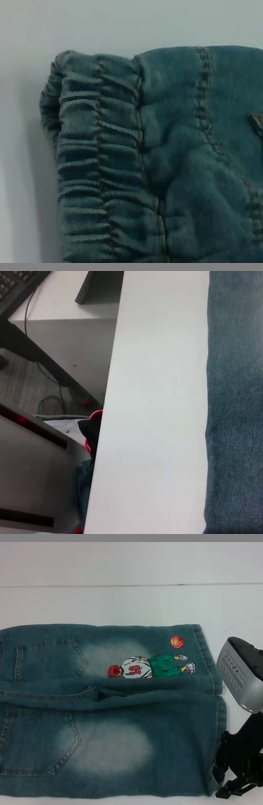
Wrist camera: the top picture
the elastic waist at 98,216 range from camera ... 25.6 cm.
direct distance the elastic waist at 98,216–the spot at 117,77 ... 6.7 cm.
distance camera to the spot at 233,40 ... 40.9 cm.
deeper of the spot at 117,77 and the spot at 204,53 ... The spot at 204,53.
